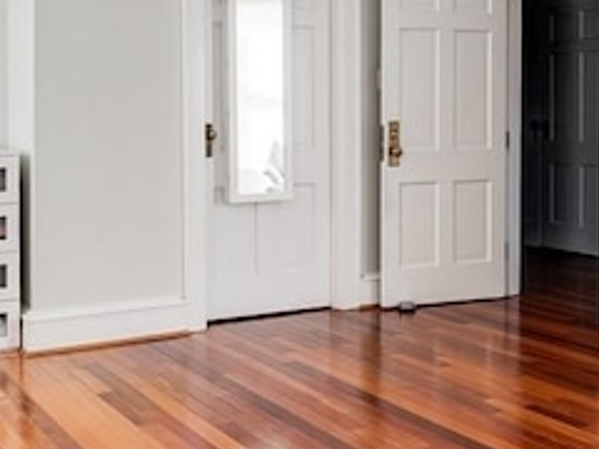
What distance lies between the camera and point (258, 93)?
5464 mm

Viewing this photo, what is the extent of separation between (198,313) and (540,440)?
7.43ft

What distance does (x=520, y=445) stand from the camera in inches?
135

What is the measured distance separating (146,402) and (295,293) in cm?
182

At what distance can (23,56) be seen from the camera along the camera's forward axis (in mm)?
4883

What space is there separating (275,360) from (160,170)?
1.18 m

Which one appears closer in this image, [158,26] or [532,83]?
[158,26]

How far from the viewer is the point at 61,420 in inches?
151

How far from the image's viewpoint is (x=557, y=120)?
8132 millimetres

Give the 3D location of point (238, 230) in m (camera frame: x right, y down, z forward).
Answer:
(-0.33, 0.03, 5.51)

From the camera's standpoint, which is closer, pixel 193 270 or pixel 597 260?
pixel 193 270

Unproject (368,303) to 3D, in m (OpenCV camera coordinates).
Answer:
(0.41, 0.45, 5.82)

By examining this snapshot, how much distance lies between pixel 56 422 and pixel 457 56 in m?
3.17

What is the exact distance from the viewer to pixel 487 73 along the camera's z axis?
19.2 ft

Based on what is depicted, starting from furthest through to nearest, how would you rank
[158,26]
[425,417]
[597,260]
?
[597,260] → [158,26] → [425,417]

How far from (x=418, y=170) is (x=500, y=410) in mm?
2154

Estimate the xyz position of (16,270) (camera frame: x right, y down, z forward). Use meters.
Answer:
(-1.34, 0.21, 4.87)

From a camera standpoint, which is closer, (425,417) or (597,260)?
(425,417)

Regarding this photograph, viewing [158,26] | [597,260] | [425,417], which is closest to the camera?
[425,417]

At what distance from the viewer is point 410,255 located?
5.75 m

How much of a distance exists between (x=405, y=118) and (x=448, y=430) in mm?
2451

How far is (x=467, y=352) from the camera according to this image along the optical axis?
4723 mm

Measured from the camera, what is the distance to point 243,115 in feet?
17.8
